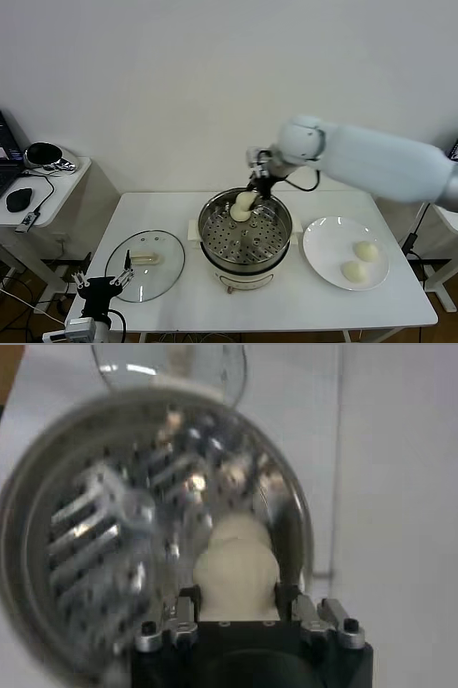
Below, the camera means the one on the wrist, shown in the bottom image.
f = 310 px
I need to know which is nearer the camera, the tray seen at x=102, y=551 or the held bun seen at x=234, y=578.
Between the tray seen at x=102, y=551 and the held bun seen at x=234, y=578, the one more in the foreground is the held bun.
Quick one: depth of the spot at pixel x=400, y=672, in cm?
The spot at pixel x=400, y=672 is at a depth of 44.5 cm.
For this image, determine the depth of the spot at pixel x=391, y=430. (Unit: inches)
The z-distance from the camera to the spot at pixel x=391, y=430 is 21.9 in.
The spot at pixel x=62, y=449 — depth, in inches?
The z-distance from the camera to the spot at pixel x=62, y=449 is 11.9 in.
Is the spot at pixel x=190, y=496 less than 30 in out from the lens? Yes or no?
Yes
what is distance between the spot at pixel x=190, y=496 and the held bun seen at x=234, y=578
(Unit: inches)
Measured in 3D, the distance from the spot at pixel x=190, y=496 to the held bun seen at x=234, y=578 is 6.6 in.
